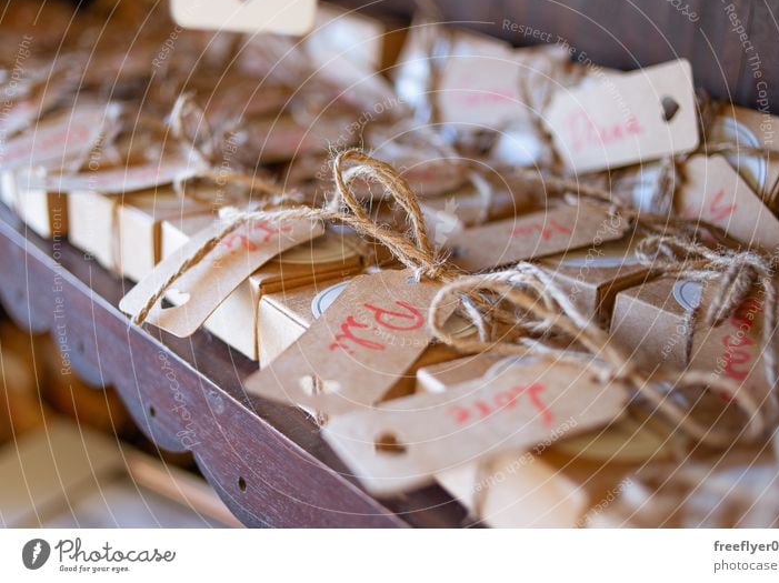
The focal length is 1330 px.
(1) need width of the white paper tag near (626, 118)
A. 55 millimeters
B. 33 millimeters
Solution: B
(2) Quick one: depth of the white paper tag near (626, 118)?
A. 946 millimeters
B. 488 millimeters
C. 252 millimeters
D. 1834 millimeters
Solution: B
(3) How long is the white paper tag near (626, 118), as best you can tell?
A. 33 millimeters
B. 54 millimeters
Solution: B
(4) Length of the cardboard gift box near (546, 466)?
A. 101 millimeters
B. 66 millimeters
Solution: B
(5) What's the camera depth reading for the cardboard gift box near (546, 466)?
A. 169 millimeters
B. 337 millimeters
Solution: B
